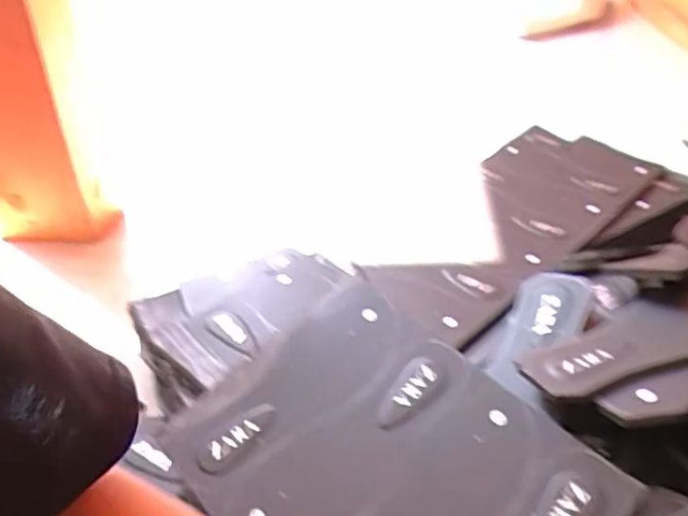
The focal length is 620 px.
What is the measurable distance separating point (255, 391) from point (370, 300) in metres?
0.149

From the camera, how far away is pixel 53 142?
970 millimetres

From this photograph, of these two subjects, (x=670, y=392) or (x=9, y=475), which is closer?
(x=9, y=475)

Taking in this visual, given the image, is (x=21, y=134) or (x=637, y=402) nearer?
(x=637, y=402)

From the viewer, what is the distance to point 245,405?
59.6 centimetres

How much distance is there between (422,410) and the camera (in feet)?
1.836

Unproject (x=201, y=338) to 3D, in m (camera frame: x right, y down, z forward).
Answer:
(-0.157, 0.089, 0.699)

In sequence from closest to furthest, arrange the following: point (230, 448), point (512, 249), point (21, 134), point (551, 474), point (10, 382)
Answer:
point (10, 382) < point (551, 474) < point (230, 448) < point (512, 249) < point (21, 134)

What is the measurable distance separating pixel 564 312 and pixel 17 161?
85.3 cm

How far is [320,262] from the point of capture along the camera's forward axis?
815mm

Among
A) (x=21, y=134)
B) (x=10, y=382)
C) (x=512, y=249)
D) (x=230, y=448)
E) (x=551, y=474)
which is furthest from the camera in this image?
(x=21, y=134)

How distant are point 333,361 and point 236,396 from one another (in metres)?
0.098

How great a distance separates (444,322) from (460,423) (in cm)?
16.6

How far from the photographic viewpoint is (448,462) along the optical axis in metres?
0.527

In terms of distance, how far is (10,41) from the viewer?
87.7 centimetres

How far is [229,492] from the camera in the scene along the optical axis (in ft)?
1.784

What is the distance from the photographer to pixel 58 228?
105.2cm

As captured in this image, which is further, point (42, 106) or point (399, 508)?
point (42, 106)

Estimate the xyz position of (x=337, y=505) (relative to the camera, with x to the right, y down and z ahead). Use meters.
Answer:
(-0.005, 0.208, 0.524)

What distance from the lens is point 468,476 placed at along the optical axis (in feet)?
1.690

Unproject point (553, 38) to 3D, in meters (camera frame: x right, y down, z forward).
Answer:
(0.609, -0.635, 1.763)

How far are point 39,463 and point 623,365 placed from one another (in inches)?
17.44

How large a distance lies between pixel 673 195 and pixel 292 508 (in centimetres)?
73.6
